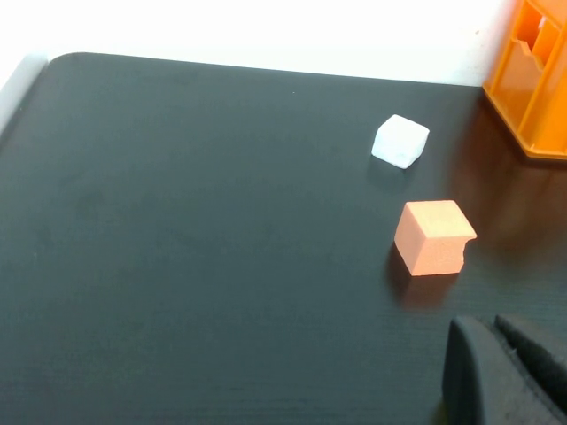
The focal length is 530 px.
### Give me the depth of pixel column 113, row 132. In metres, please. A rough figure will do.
0.48 metres.

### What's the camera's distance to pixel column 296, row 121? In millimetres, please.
526 millimetres.

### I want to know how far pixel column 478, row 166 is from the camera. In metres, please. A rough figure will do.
0.50 metres.

